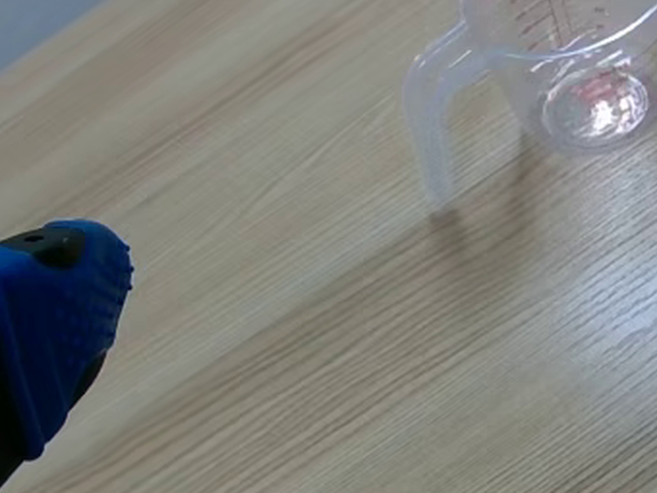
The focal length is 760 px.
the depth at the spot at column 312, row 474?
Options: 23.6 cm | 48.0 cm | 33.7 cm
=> 33.7 cm
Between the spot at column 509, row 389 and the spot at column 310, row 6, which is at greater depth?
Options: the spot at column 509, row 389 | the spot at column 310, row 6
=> the spot at column 310, row 6
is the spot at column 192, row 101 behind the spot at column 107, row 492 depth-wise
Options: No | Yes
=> Yes
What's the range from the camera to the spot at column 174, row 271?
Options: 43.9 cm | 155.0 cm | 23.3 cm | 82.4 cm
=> 43.9 cm
